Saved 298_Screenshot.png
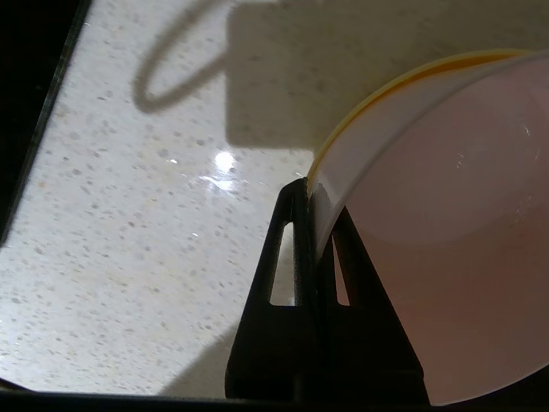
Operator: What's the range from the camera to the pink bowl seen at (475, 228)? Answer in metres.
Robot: About 0.169 metres.
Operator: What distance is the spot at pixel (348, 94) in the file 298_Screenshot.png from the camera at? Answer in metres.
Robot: Somewhere near 0.163 metres.
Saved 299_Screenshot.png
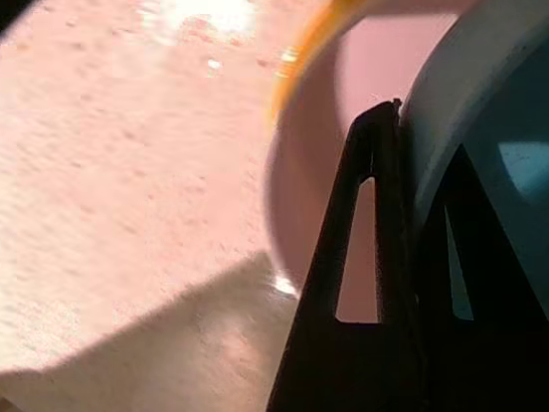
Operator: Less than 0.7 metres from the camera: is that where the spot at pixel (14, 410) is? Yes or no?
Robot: Yes
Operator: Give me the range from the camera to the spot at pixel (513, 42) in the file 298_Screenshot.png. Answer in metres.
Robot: Estimated at 0.152 metres.
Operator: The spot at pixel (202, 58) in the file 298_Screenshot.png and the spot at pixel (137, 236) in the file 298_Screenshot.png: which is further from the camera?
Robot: the spot at pixel (137, 236) in the file 298_Screenshot.png
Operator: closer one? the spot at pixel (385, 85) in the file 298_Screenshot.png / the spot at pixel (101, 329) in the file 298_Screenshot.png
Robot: It's the spot at pixel (385, 85) in the file 298_Screenshot.png.
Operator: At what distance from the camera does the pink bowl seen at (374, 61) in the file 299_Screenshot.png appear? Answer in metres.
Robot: The camera is 0.214 metres from the pink bowl seen at (374, 61) in the file 299_Screenshot.png.
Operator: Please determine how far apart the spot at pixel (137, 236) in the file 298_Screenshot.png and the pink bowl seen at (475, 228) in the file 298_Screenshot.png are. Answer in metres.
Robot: Best guess: 0.166 metres.
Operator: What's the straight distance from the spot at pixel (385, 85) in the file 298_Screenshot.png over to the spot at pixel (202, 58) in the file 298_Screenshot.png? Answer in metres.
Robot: approx 0.078 metres
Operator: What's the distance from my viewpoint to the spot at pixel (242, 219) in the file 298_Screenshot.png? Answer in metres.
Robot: 0.190 metres, roughly.
